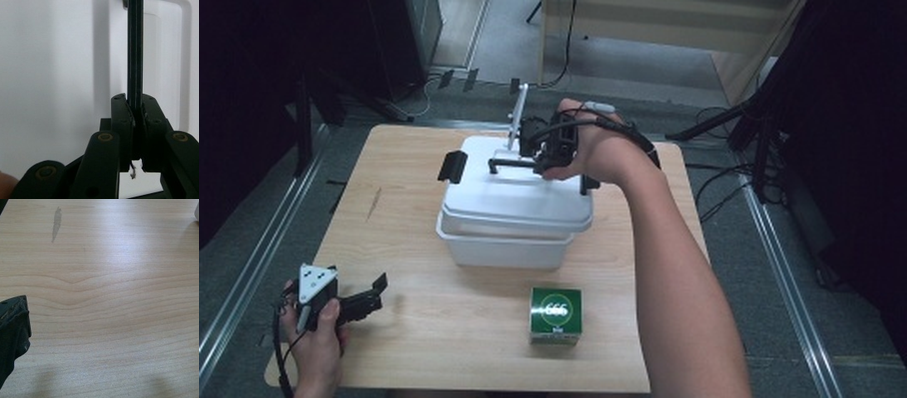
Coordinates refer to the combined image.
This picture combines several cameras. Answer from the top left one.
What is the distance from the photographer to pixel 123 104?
0.098 m

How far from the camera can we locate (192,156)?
58 mm

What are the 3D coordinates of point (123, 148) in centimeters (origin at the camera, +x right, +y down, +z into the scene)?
(1.0, 2.1, 7.8)

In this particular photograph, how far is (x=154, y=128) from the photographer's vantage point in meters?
0.075

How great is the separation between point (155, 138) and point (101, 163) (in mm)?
29

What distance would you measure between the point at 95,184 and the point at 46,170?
1.8 centimetres

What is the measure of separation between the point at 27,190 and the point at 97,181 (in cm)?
1.9

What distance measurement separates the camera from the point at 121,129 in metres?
0.078

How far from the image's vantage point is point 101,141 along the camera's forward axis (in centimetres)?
7.0

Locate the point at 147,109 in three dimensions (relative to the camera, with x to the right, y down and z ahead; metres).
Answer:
(0.025, 0.005, 0.089)

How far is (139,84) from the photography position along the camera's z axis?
94mm

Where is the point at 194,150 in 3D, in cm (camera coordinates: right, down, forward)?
(3.4, 1.8, 6.1)

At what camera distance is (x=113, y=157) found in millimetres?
60

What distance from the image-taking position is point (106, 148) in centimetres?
6.5

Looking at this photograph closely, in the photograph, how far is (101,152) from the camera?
0.063m
